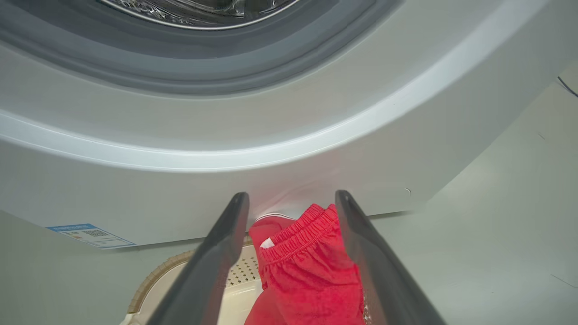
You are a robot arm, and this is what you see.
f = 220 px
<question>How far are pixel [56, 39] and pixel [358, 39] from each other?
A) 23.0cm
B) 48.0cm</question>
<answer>A) 23.0cm</answer>
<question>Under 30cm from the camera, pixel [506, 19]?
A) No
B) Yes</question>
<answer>B) Yes</answer>
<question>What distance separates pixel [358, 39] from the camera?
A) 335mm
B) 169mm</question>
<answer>B) 169mm</answer>
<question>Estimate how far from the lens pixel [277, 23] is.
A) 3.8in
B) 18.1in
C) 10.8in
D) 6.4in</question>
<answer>D) 6.4in</answer>
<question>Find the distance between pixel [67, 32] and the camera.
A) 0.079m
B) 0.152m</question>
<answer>B) 0.152m</answer>
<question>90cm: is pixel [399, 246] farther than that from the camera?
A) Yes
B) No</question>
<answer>B) No</answer>
